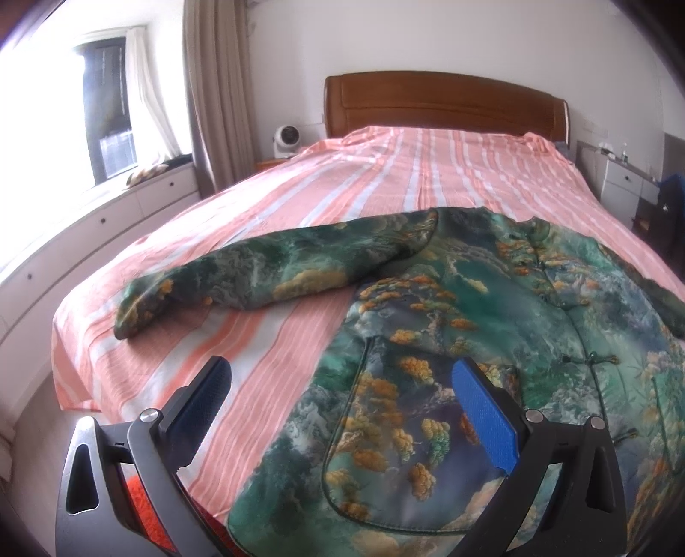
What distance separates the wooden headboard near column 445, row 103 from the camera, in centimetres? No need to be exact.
145 centimetres
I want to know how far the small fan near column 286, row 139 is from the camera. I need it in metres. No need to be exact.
2.04 metres
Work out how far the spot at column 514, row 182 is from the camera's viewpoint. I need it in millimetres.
842 millimetres
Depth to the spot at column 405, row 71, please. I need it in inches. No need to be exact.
58 inches
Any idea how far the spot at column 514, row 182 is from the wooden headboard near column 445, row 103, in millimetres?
1070 millimetres
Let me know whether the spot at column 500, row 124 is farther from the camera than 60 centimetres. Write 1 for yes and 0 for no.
1
